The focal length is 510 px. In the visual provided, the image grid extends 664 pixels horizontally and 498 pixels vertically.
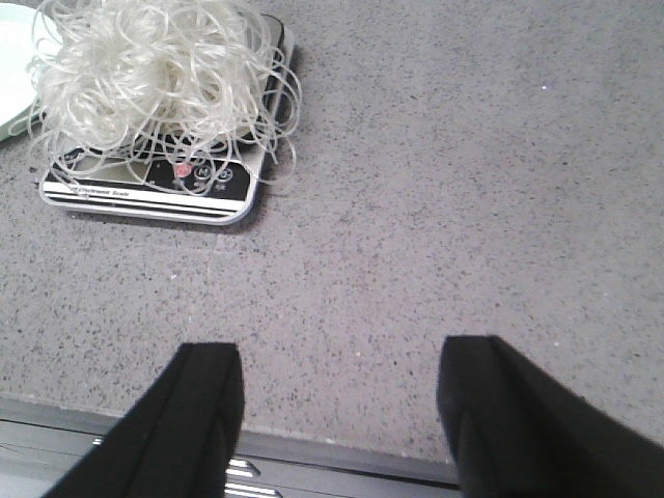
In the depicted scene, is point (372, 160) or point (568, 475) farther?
point (372, 160)

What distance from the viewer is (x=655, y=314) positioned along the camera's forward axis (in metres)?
0.314

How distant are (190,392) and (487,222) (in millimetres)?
297

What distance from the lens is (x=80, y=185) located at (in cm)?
35.1

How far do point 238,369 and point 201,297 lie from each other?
0.230 metres

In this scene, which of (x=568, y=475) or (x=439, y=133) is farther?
(x=439, y=133)

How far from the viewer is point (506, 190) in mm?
368

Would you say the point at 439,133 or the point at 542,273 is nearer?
the point at 542,273

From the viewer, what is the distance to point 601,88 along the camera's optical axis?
1.382 ft

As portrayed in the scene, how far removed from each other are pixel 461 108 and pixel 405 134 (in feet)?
0.179

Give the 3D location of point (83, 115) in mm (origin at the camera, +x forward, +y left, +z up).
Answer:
(324, 154, 76)

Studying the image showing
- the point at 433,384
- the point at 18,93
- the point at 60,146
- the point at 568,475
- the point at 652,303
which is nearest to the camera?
the point at 568,475

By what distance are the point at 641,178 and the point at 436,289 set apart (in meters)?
0.179

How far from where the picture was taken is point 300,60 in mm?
449

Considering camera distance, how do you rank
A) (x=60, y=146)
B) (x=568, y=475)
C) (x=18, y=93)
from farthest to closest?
(x=18, y=93) → (x=60, y=146) → (x=568, y=475)

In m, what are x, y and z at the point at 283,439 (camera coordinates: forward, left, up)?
(0.282, 0.025, -0.111)

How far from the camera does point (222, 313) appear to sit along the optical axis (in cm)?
32.0

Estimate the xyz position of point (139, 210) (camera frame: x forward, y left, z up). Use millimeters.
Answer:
(342, 126, 18)

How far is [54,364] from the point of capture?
30.5 centimetres

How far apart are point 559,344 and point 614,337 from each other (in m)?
0.034

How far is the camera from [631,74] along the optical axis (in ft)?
1.413

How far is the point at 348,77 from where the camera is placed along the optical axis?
1.430ft

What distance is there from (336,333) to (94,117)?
0.202m
